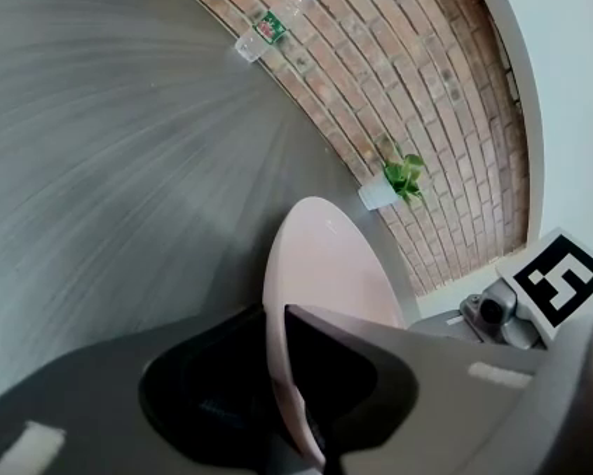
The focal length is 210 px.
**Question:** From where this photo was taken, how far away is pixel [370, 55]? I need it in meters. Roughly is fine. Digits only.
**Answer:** 0.46

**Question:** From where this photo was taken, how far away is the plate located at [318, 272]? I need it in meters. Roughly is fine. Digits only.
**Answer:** 0.19

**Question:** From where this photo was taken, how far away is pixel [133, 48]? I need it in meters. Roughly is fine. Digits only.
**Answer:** 0.11

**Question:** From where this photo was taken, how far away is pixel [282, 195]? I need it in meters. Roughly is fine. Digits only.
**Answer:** 0.22

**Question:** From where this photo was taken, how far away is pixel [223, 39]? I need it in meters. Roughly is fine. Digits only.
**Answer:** 0.33

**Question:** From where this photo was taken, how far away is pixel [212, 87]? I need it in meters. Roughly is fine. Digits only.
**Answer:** 0.20

